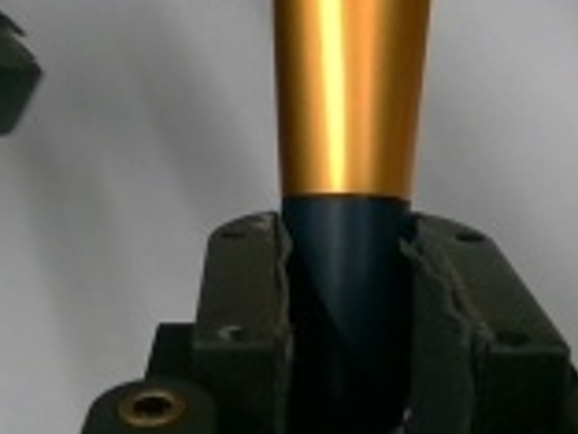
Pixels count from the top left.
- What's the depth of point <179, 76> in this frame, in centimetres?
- Point <179, 76> sits about 27.8 cm away.
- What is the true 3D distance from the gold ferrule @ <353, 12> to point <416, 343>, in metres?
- Close to 0.036 m.
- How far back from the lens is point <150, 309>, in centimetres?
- 22.9 cm.
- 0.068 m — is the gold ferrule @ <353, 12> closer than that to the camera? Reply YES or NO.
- NO
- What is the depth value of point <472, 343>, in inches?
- Maybe 2.8 in.
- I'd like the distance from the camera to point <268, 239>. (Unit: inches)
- Around 3.5 in.
